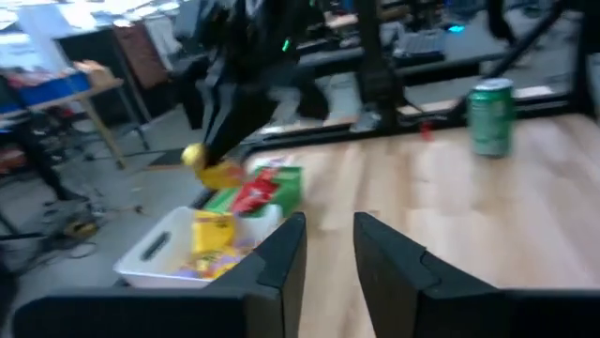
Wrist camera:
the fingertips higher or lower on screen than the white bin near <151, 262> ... higher
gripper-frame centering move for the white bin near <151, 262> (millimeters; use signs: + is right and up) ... [-230, -216]
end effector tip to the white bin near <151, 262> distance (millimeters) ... 414
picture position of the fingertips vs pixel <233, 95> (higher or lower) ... lower
